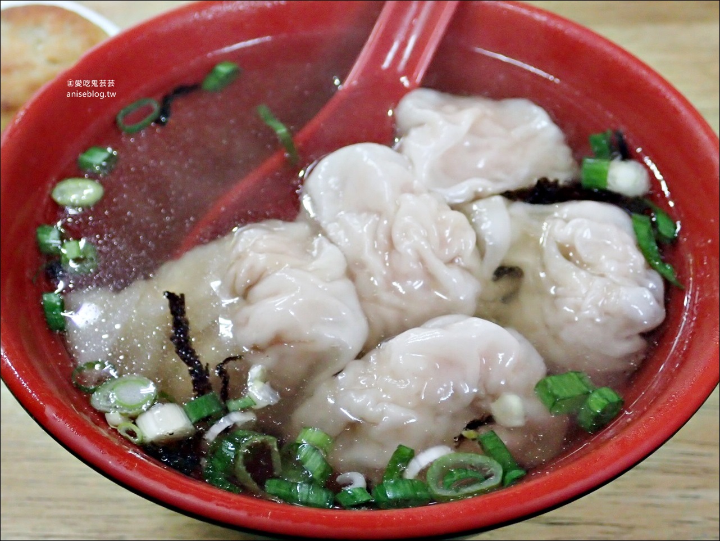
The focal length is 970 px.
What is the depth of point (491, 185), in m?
0.222
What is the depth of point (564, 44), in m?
0.233
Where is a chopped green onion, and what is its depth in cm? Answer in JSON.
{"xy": [461, 481], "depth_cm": 17.9}
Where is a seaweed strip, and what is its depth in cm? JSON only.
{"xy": [574, 193], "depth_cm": 22.3}
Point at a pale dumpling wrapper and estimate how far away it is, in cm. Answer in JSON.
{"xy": [232, 311], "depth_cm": 20.4}
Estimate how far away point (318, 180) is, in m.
0.218
